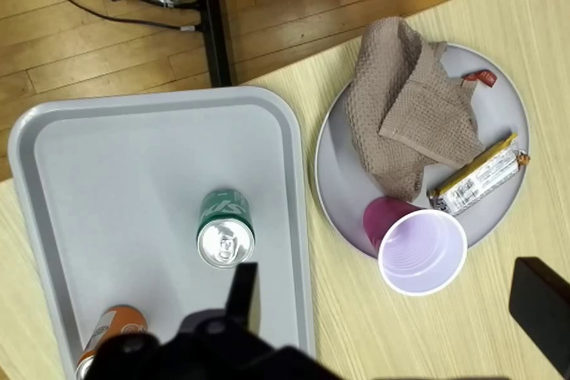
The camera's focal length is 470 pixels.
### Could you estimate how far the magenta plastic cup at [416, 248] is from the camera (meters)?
0.540 m.

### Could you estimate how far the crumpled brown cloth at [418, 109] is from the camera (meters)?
0.473 m.

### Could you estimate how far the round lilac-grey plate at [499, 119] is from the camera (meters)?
0.557 m.

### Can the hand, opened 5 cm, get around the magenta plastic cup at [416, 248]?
No.

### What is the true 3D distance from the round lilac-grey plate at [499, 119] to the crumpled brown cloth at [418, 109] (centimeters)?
14.5 cm.

